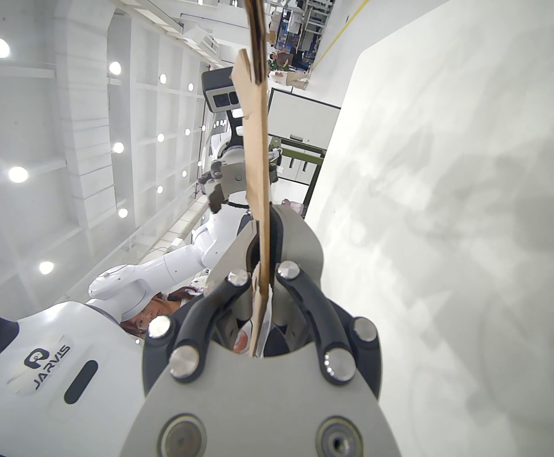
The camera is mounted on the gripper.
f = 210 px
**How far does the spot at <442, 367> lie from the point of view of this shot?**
It's about 0.151 meters away.

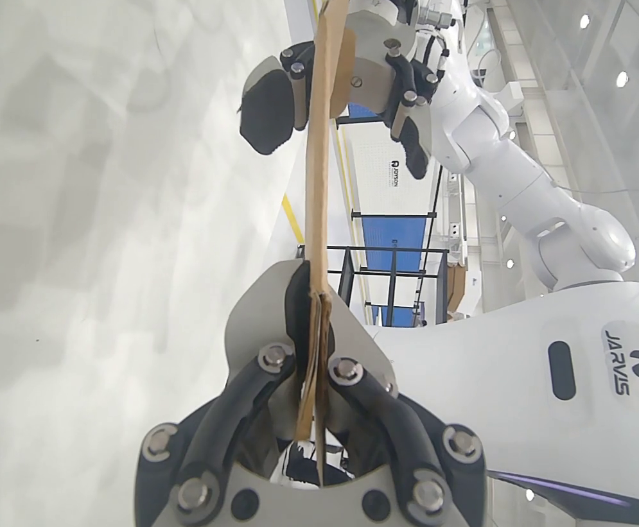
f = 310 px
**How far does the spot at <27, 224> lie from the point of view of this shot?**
It's about 0.161 meters away.

